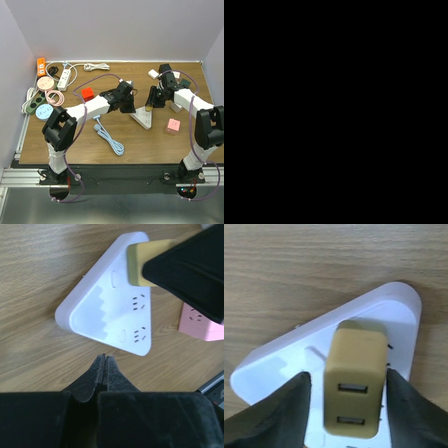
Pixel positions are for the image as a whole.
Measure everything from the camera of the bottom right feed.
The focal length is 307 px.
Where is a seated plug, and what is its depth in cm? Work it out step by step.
Position in the image: (355, 355)
Edges: (345, 436), (362, 326)
Size in the image = √((362 − 345)² + (436 − 326)²) = 111 px
Actual size ≈ 5.3 cm
Depth = focal length × actual size / size in the image = 307 × 5.3 / 111 = 14.7 cm
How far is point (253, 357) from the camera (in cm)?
20.0
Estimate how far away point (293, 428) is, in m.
0.104
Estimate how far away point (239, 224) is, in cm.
21.0
